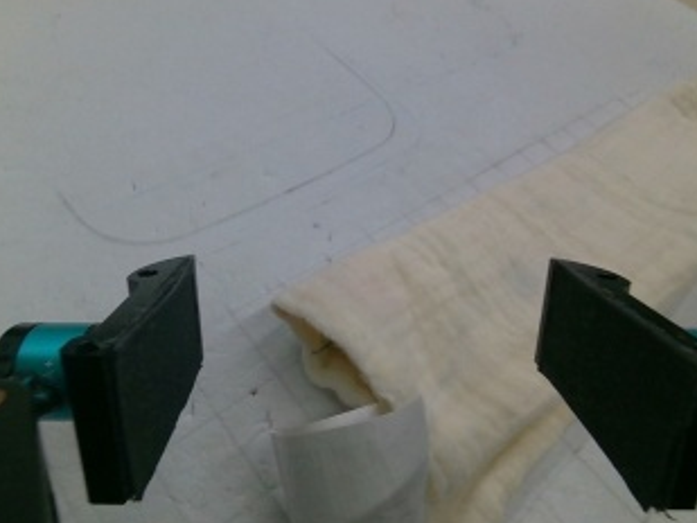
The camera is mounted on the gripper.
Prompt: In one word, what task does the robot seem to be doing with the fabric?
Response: Folding

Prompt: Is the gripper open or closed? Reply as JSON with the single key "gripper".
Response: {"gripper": "open"}

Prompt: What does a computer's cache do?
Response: A cache keeps frequently used data close at hand so the computer can get to it faster.

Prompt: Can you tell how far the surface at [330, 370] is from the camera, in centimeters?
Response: ~13.8 centimetres

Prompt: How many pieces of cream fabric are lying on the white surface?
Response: There is one piece of cream fabric.

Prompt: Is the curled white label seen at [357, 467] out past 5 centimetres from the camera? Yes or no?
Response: yes

